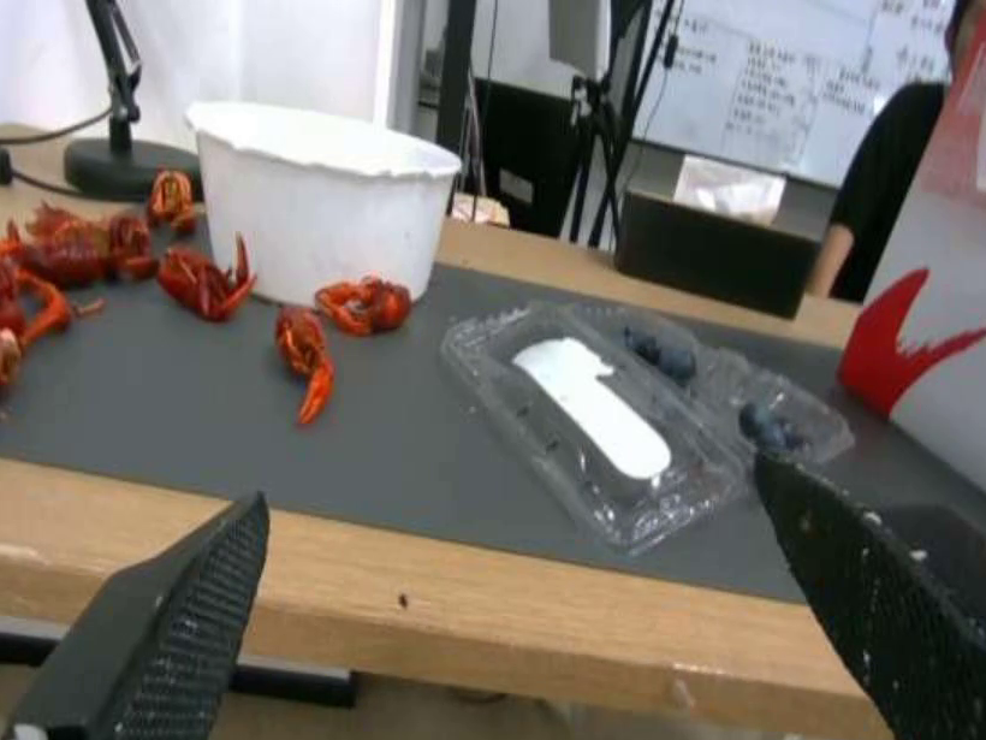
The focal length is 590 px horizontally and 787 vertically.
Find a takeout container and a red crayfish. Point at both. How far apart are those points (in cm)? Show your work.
Takeout container: at (333, 196), depth ≈ 41.1 cm
Red crayfish: at (301, 341), depth ≈ 35.7 cm
Gap across the image ≈ 8.3 cm
Depth gap = 41.1 - 35.7 = 5.4 cm
Distance = √(gap across the image² + depth gap²) = √(8.3² + 5.4²) = 9.9 cm
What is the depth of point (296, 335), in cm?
35.8
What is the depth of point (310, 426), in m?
0.332
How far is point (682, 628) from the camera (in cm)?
26.1
